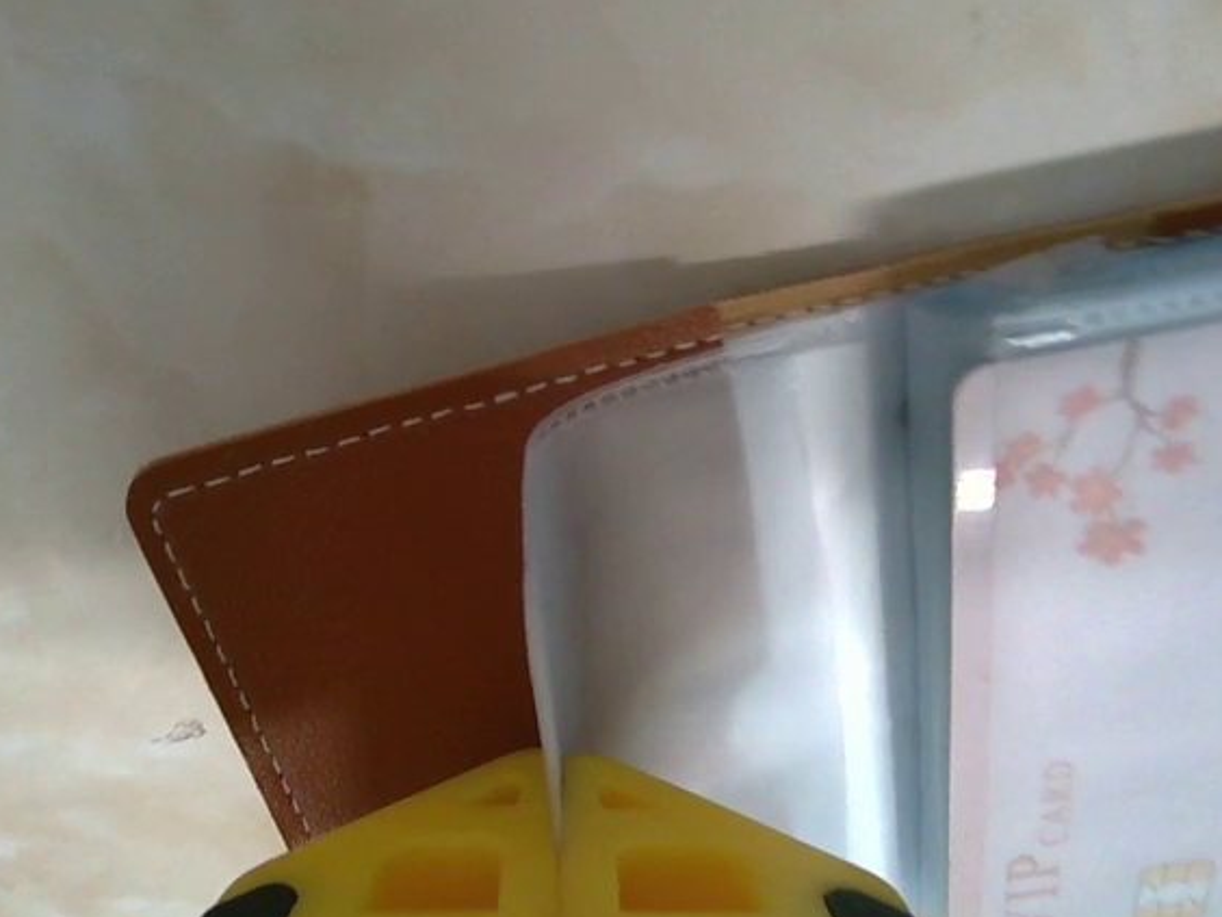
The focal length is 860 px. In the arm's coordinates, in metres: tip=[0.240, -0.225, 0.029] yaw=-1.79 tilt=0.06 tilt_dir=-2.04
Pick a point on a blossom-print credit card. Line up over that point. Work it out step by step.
Blossom-print credit card: pixel (1103, 803)
Going straight down, the gripper lands at: (556, 743)
Error right in the image ≈ 0.064 m
Error up in the image ≈ -0.005 m
Image right, in the arm's axes = (cos(yaw), sin(yaw)) = (cos(-1.79), sin(-1.79)) = (-0.217, -0.976)
Image up, in the arm's axes = (-sin(yaw), cos(yaw)) = (0.976, -0.217)
Move = error right * image right + error up * image up = 0.064 * (-0.217, -0.976) + (-0.005) * (0.976, -0.217) = (-0.019, -0.061) m
Target = tip + move = (0.240, -0.225) + (-0.019, -0.061) = (0.221, -0.286) m
Distance to move = sqrt((-0.019)^2 + (-0.061)^2) = 0.064 m
Lined up before moving (within 0.02 m)? 0.064 >= 0.02, so no
